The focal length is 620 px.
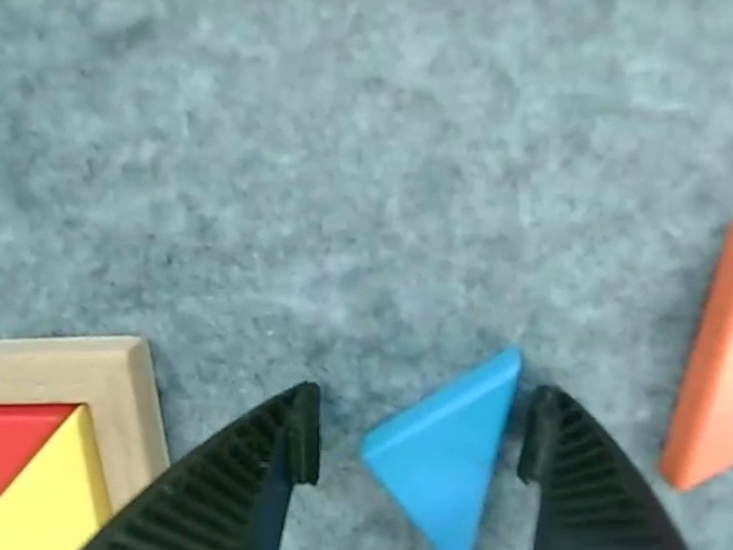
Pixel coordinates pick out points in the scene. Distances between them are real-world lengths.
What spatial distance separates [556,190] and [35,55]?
0.092m

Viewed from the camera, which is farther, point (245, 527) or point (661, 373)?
point (661, 373)

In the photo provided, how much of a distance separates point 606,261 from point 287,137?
2.30 inches

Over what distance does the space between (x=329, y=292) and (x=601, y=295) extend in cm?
4.8

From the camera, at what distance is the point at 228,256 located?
11.4 cm

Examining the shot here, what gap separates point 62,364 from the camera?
114 millimetres

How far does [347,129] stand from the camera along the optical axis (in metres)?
0.106

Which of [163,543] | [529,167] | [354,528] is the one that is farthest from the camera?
[354,528]

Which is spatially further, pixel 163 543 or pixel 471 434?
pixel 471 434

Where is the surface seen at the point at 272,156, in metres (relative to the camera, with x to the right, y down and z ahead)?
(-0.016, -0.021, 0.108)

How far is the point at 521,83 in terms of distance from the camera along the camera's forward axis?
10.1 centimetres

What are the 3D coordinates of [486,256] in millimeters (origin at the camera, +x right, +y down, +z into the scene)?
(21, -3, 109)

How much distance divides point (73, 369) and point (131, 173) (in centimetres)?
3.8

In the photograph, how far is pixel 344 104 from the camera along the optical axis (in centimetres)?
10.5

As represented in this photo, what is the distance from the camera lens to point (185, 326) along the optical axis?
119mm

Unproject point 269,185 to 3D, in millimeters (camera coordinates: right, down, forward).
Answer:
(-17, -16, 110)

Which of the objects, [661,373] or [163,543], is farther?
[661,373]

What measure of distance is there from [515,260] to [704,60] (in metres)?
0.042

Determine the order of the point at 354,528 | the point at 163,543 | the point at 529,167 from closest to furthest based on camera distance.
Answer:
1. the point at 163,543
2. the point at 529,167
3. the point at 354,528

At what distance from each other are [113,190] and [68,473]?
0.181ft

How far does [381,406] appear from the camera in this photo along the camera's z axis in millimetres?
119

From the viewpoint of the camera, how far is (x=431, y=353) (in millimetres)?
115

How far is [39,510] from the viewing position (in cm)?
12.2
